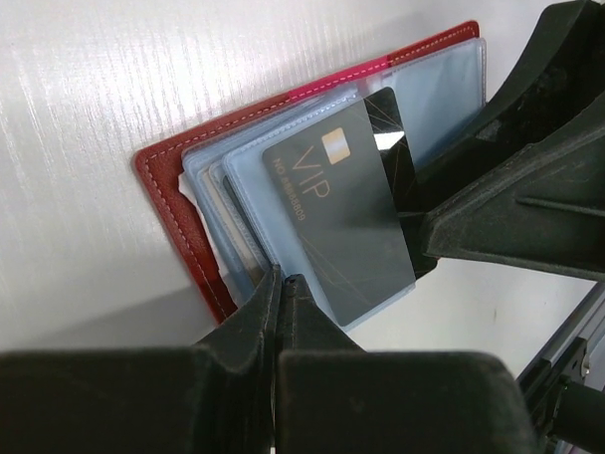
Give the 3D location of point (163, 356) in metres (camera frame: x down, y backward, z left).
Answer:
(0.011, -0.033, 0.012)

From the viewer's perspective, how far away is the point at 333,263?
154 millimetres

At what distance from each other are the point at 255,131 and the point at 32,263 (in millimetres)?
77

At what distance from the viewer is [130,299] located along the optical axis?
0.126m

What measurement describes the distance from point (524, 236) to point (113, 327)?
0.142 metres

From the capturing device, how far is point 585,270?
5.39 inches

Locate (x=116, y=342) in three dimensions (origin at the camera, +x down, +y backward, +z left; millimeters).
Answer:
(37, -125, 60)

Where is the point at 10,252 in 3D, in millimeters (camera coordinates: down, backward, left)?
(7, -105, 79)

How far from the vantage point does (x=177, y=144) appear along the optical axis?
0.422ft

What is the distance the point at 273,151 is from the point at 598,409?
43.7 centimetres

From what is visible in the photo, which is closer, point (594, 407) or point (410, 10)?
point (410, 10)

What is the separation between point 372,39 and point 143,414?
190 millimetres

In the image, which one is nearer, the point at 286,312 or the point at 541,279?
the point at 286,312

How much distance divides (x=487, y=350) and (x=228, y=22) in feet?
0.963

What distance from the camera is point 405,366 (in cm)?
3.2

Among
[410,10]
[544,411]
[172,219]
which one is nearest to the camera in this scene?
[172,219]

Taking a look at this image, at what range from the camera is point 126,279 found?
12.5 centimetres

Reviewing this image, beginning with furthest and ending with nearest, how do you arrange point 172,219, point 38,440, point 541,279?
point 541,279 > point 172,219 > point 38,440

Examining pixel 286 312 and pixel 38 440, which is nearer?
pixel 38 440

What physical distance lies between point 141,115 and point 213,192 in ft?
0.106

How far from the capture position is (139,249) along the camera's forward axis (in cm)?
12.7

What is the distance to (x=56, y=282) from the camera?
0.113 metres

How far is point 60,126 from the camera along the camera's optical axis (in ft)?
0.359
